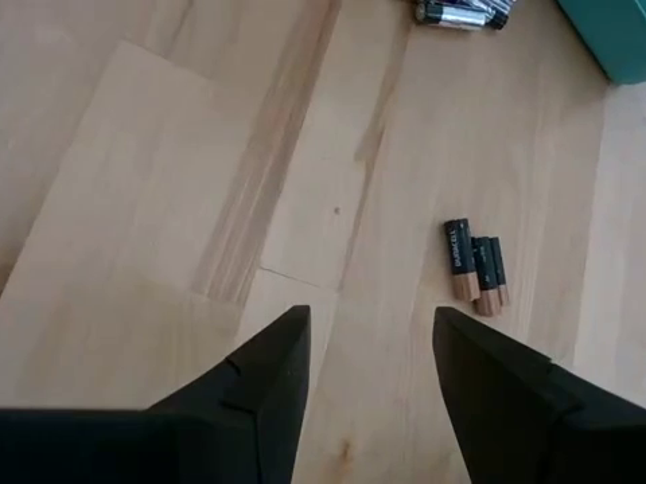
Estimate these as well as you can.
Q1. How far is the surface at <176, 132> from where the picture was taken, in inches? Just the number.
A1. 8.1

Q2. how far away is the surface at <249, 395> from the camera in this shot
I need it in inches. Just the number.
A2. 2.4

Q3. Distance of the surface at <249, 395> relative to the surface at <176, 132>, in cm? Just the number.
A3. 17.2

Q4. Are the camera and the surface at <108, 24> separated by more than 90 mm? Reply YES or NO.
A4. YES

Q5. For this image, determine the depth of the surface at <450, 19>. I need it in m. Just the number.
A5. 0.276

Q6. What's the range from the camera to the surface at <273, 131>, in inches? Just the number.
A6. 8.9

